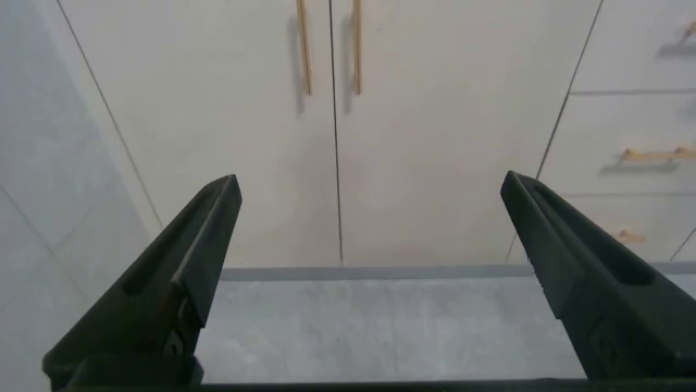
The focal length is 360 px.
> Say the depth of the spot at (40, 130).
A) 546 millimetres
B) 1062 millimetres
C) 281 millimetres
A
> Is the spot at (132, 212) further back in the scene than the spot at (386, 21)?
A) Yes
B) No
A
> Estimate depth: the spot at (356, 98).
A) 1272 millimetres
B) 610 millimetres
B
